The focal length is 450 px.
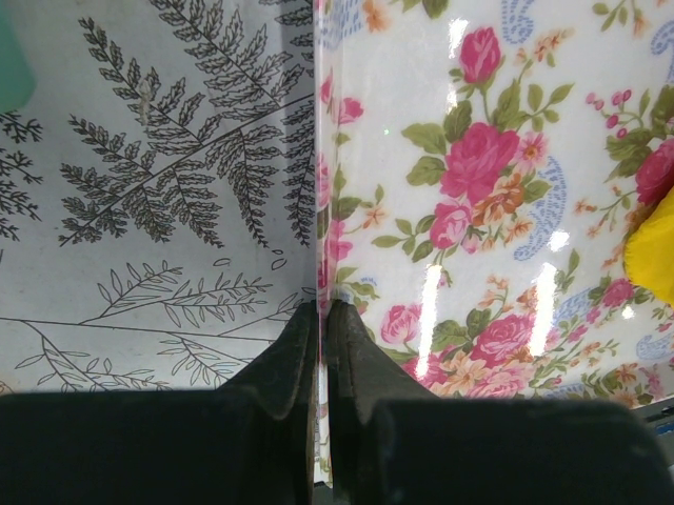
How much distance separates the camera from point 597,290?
0.619 feet

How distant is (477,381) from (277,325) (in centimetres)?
10.0

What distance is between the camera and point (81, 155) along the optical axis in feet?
0.35

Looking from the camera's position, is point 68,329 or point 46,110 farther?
point 68,329

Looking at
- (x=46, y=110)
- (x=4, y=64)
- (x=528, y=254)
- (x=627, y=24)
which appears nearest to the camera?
(x=4, y=64)

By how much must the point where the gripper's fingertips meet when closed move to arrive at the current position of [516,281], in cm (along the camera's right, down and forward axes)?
(7.0, -0.9, 2.2)

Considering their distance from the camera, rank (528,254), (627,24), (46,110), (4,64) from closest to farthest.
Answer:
(4,64) → (46,110) → (627,24) → (528,254)

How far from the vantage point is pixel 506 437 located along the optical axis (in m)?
0.03

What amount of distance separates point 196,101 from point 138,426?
92mm

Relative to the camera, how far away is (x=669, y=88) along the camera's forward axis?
0.14m

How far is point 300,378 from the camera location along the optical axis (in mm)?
84

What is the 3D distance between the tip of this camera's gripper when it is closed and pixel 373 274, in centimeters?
2.0

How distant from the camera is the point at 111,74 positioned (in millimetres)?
99

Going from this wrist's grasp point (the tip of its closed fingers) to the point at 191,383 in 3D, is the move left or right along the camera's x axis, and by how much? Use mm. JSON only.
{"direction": "left", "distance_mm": 48}

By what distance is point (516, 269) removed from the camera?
168mm

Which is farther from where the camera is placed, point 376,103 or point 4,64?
point 376,103

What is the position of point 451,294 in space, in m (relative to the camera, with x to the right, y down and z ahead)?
(0.042, 0.015, 0.165)

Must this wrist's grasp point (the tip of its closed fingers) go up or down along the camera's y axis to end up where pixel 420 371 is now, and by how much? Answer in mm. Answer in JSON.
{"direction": "down", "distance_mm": 28}

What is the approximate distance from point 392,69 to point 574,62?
0.06 meters

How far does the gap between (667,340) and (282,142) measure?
222 millimetres

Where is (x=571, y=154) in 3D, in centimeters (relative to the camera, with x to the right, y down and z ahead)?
(7.6, -3.2, 14.6)

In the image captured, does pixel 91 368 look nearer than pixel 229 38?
No

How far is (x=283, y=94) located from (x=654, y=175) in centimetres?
13.7

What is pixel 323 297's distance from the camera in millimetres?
145

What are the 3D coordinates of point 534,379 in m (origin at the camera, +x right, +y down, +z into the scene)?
(0.093, 0.060, 0.211)

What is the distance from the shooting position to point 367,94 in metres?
0.12

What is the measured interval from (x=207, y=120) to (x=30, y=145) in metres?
0.04
